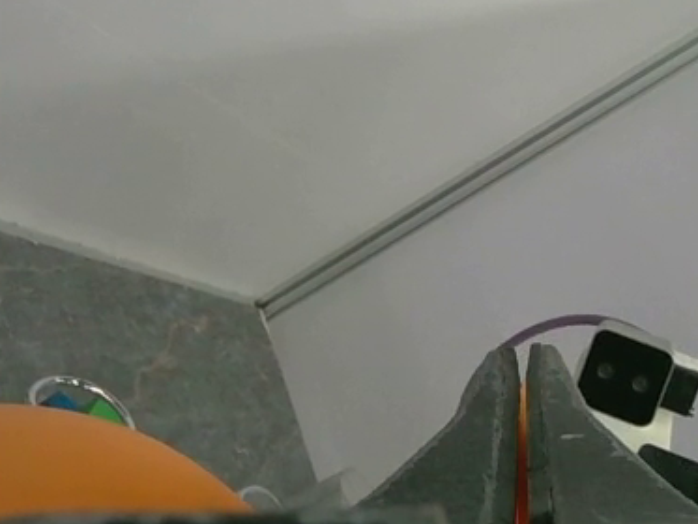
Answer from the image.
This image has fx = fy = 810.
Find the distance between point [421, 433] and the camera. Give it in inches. 42.5
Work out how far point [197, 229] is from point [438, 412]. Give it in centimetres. 38.2
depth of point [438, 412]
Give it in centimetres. 107.3
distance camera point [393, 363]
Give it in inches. 44.4
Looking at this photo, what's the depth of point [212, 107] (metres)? 0.878
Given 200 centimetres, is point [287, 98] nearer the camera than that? yep
